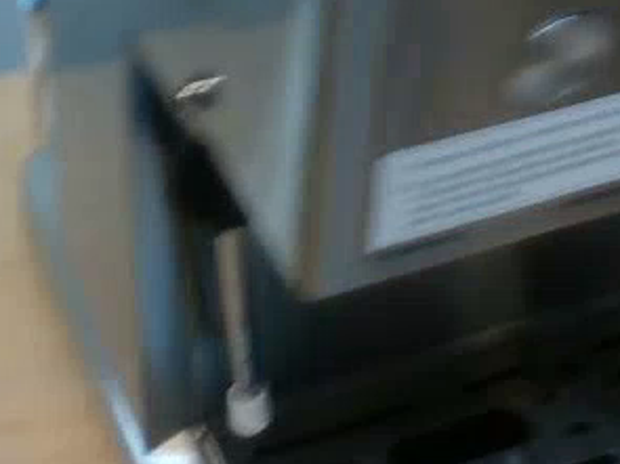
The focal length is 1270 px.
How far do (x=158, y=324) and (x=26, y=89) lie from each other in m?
0.30

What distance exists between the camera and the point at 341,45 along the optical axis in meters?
0.23

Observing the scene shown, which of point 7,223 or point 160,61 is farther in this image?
point 7,223

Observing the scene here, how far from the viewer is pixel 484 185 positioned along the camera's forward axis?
0.26 meters

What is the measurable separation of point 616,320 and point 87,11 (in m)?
0.24

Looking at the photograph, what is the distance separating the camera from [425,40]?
0.747 ft

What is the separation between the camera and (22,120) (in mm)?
656

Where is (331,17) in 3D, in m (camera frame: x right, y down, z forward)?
(0.004, -0.037, 0.222)

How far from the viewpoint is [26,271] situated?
578 mm

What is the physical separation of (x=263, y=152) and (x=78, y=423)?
0.28m

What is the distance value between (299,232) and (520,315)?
0.25 m

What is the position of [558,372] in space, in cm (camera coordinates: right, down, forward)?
(9.2, 5.3, 47.8)

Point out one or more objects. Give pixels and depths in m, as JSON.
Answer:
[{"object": "espresso machine", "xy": [526, 24], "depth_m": 0.235}]

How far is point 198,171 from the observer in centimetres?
35.6

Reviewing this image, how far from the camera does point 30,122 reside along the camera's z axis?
2.152 ft

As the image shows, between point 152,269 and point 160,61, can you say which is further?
point 152,269

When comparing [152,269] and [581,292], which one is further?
[581,292]

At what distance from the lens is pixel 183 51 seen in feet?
1.00
